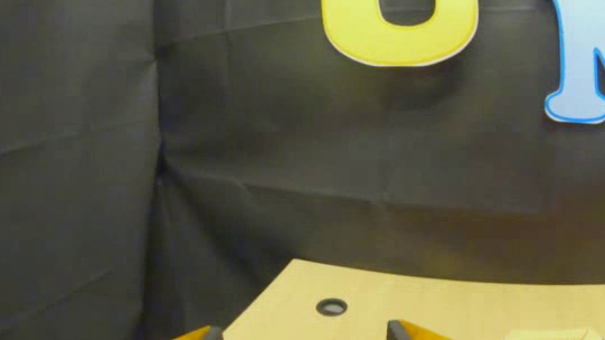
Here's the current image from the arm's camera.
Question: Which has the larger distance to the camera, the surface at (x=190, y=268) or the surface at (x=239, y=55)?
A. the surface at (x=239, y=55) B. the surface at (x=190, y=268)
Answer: B.

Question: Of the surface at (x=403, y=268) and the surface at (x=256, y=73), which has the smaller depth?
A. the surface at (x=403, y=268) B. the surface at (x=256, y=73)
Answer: A.

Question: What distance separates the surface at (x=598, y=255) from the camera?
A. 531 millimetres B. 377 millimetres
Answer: A.

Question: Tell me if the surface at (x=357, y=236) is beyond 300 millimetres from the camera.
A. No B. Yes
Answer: B.

